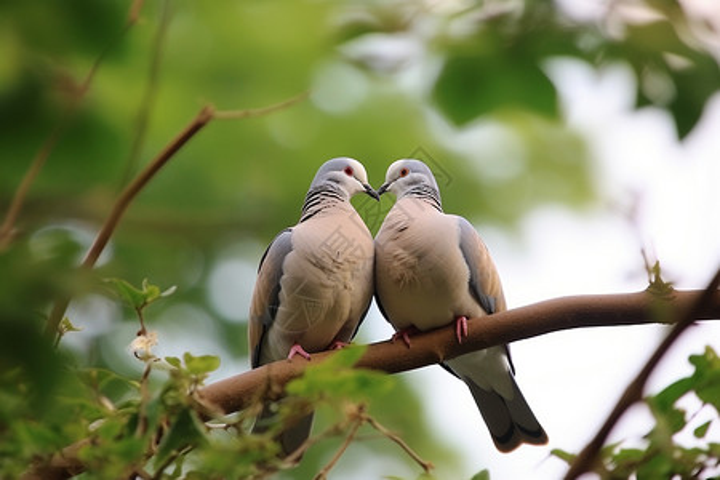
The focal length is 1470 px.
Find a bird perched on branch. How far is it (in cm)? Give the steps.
Position in the image: (312, 280)
Endpoints: (284, 450), (351, 159)
Size in pixels = √((351 - 284)² + (450 - 159)²) = 299 px
Physical size ≈ 28.0 cm
Distance from the camera = focal length · physical size / size in pixels = 1470 · 28.0 / 299 = 137.7 cm
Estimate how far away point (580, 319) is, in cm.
110.8
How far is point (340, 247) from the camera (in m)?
1.36
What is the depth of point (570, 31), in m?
0.85
